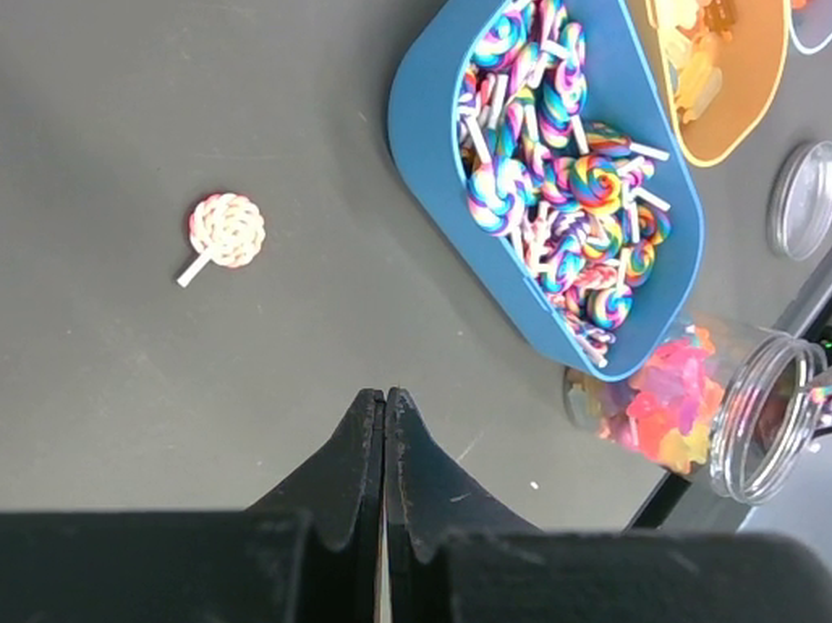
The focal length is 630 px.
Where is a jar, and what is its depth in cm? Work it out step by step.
Pixel: (719, 408)
Edge pixels: (661, 462), (728, 322)
Size in the image = √((728 - 661)² + (462 - 322)²) = 155 px
Physical size ≈ 7.9 cm
Distance = focal length · physical size / size in the image = 630 · 7.9 / 155 = 32.1 cm
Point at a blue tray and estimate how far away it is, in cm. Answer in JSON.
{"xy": [622, 89], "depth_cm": 26.8}
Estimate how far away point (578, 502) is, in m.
0.396
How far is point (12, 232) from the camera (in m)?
0.175
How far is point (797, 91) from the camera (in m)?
0.425
